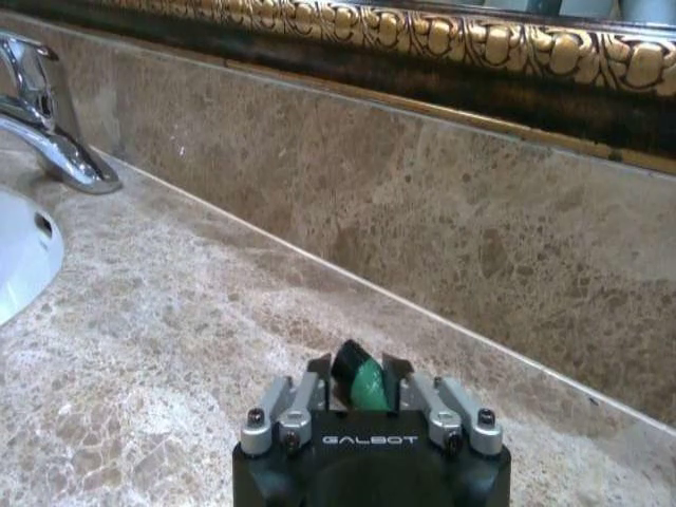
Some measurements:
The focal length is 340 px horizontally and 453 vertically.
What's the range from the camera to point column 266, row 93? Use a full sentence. Looking through the camera, point column 266, row 93 is about 34.2 cm away.
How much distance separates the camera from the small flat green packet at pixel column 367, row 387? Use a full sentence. Measured from the camera, the small flat green packet at pixel column 367, row 387 is 19.3 cm away.
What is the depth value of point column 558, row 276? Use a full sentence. From where the picture was taken, point column 558, row 276 is about 24.7 cm away.
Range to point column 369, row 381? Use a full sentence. The estimated depth of point column 369, row 381 from the camera is 19.4 cm.
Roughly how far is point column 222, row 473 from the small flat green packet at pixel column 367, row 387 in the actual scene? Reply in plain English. Straight-line distance, point column 222, row 473 to the small flat green packet at pixel column 367, row 387: 8.3 cm.
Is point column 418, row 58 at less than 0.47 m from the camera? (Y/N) Y
